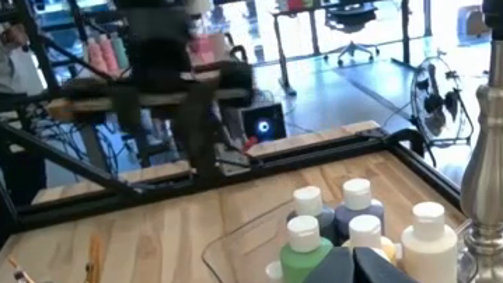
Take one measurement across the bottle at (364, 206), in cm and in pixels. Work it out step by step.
True size ≈ 4.8 cm
Endpoints: (335, 212), (382, 204)
Size in the image = sqrt((382 - 335)^2 + (212 - 204)^2) = 48 px
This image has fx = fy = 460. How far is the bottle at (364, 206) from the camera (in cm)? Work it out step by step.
Depth = focal length * true size / size in the image = 460 * 4.8 / 48 = 46.0 cm
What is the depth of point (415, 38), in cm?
467.4
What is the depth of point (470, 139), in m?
2.664
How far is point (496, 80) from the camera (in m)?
0.415
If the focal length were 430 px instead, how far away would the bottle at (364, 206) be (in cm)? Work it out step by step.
Depth = focal length * true size / size in the image = 430 * 4.8 / 48 = 43.0 cm
